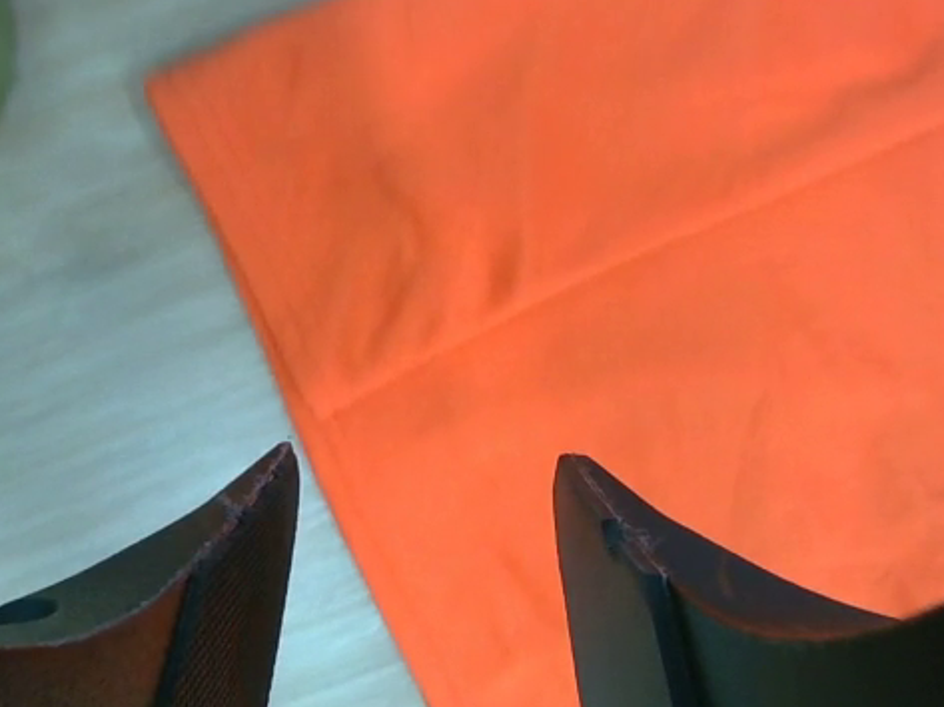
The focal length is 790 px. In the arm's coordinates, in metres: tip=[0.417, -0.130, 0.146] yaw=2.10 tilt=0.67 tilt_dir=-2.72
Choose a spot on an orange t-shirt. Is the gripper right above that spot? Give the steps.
Orange t-shirt: pixel (683, 182)
Going straight down, the gripper lands at: (403, 337)
Gap right in the image ≈ 0.099 m
Gap up in the image ≈ 0.054 m
Image right, in the arm's axes = (cos(yaw), sin(yaw)) = (cos(2.10), sin(2.10)) = (-0.505, 0.863)
Image up, in the arm's axes = (-sin(yaw), cos(yaw)) = (-0.863, -0.505)
Move = gap right × image right + gap up × image up = 0.099 × (-0.505, 0.863) + 0.054 × (-0.863, -0.505) = (-0.097, 0.058) m
Target = tip + move = (0.417, -0.130) + (-0.097, 0.058) = (0.320, -0.072) m
Distance to move = √((-0.097)² + 0.058²) = 0.113 m
Lined up (within 0.02 m)? 0.113 ≥ 0.02, so no
